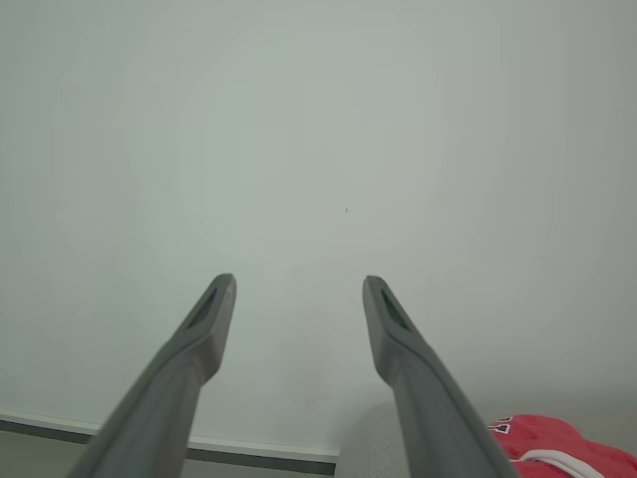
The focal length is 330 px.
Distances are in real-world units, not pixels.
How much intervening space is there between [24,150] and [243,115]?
15.71 inches

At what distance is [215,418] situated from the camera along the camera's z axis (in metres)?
0.653

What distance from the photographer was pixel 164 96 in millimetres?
490

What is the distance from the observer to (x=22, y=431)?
71.3 cm

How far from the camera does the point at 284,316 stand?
572mm

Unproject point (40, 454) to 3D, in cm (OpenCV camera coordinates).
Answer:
(-67.9, 52.3, 68.1)

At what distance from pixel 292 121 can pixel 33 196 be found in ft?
1.604

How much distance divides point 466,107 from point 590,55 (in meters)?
0.163

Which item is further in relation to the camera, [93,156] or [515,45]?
[93,156]

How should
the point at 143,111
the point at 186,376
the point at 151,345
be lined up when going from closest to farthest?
the point at 186,376 → the point at 143,111 → the point at 151,345

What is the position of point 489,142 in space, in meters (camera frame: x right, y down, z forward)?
(0.237, -0.135, 0.469)

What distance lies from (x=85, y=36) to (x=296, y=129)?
0.348 metres

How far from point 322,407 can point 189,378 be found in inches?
24.85

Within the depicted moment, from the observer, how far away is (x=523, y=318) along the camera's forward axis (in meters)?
0.532

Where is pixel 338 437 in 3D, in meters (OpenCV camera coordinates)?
(0.041, 0.414, 0.637)

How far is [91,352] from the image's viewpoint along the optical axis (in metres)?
0.634

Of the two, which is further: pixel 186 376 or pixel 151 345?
pixel 151 345

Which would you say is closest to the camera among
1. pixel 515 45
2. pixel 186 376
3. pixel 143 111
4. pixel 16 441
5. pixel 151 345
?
pixel 186 376

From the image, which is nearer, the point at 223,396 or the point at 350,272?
the point at 350,272

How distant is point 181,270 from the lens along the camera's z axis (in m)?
0.565

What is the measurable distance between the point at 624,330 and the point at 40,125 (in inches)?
40.38

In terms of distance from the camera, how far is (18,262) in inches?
23.20

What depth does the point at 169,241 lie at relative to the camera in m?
0.552
